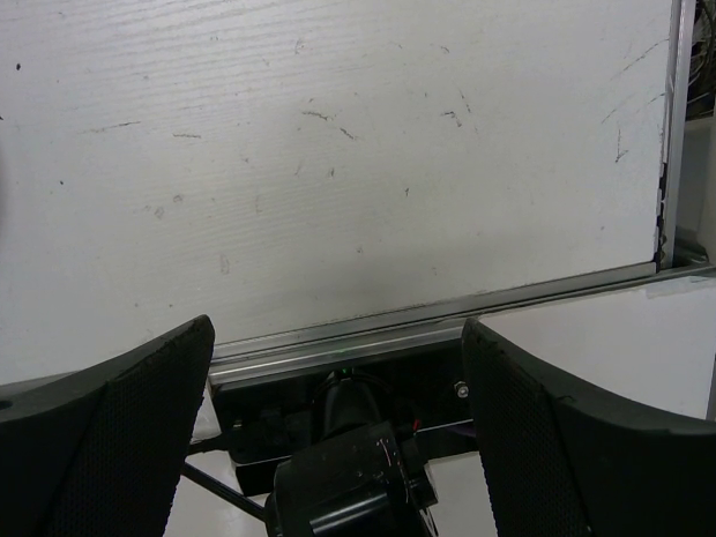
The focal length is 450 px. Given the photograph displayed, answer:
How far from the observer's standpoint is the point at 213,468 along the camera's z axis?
353mm

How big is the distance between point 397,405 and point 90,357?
0.741 ft

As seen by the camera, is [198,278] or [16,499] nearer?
[16,499]

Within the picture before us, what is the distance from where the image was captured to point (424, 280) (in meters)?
0.325

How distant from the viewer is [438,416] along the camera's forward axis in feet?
1.177

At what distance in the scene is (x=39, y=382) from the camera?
31.9cm

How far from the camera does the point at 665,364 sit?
0.371 meters

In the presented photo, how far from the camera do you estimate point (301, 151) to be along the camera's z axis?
11.27 inches

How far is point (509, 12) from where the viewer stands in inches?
10.73

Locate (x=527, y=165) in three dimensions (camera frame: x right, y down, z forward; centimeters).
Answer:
(11.4, -6.9, 30.5)

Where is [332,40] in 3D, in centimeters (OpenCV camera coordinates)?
(-1.5, -13.4, 26.7)

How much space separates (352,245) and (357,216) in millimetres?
20

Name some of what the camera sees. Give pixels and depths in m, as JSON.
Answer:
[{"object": "metal rail", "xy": [447, 312], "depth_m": 0.336}]

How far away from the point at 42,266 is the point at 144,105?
12.7 centimetres

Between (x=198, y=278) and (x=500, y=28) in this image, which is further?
(x=198, y=278)

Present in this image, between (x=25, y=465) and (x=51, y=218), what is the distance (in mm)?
268

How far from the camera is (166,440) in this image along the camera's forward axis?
0.113m

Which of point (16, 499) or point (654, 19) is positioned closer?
point (16, 499)
